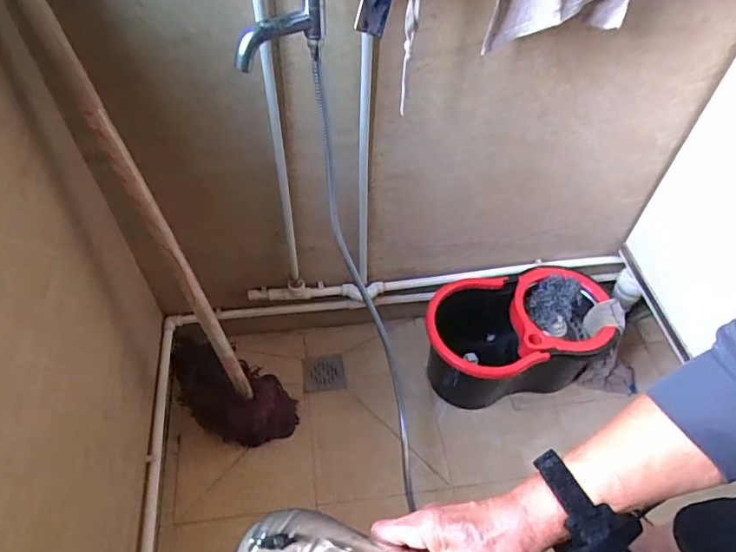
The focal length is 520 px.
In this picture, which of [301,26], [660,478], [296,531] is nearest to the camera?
[660,478]

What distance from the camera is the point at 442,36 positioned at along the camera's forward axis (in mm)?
747

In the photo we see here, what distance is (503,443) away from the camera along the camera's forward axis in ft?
3.83

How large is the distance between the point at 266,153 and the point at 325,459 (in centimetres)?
65.8

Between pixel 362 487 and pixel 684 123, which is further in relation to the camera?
pixel 362 487

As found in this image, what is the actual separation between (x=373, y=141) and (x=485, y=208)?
0.30 meters

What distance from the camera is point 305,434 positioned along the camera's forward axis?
1.15 m

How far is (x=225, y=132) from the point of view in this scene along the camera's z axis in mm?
821

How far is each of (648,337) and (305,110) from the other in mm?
1017

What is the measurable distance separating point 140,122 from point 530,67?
23.51 inches

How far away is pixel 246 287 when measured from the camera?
112.3 centimetres

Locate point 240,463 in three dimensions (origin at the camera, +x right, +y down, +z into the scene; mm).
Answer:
(-274, 404, 1105)

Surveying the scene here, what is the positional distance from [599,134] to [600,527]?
0.73 m

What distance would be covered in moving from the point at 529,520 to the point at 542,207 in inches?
30.68

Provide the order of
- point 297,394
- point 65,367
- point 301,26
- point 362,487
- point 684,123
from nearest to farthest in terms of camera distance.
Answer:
point 301,26, point 65,367, point 684,123, point 362,487, point 297,394

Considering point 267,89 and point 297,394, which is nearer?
point 267,89

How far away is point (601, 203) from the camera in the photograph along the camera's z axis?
3.524 ft

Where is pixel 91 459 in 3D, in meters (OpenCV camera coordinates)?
(-0.416, 0.276, 0.769)

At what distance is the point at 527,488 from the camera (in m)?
0.41

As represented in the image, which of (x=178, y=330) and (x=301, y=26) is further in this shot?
(x=178, y=330)

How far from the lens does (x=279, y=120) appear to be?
0.80 metres

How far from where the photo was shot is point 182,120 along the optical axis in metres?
0.78

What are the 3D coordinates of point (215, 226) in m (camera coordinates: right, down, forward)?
(-0.282, -0.090, 0.961)
